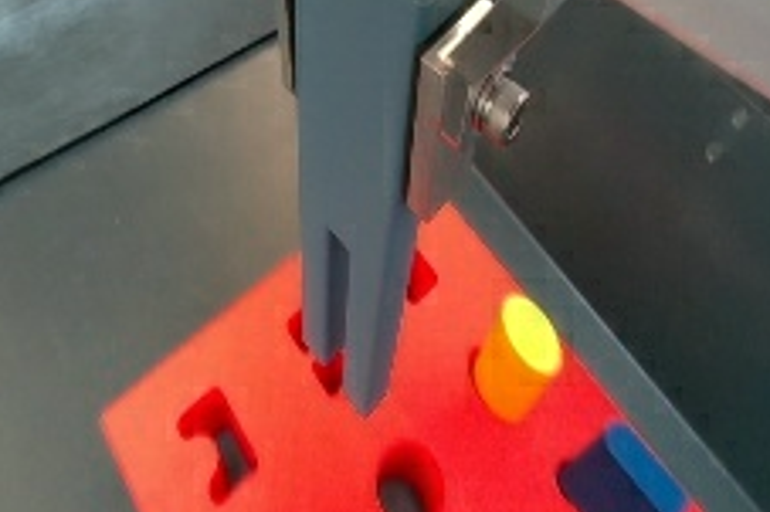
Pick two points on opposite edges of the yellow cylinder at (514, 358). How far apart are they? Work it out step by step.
Real size ≈ 4.0 cm
Edge pixels: (483, 343), (553, 378)
Size in pixels = √((553 - 483)² + (378 - 343)²) = 78 px
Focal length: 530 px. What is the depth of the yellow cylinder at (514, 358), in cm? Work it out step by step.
Depth = focal length × real size / size in pixels = 530 × 4.0 / 78 = 27.2 cm
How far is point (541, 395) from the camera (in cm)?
30.1
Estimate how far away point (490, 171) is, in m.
0.427
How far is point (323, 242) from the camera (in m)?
0.180
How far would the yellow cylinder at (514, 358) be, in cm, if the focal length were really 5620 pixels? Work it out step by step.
Depth = focal length × real size / size in pixels = 5620 × 4.0 / 78 = 288.2 cm
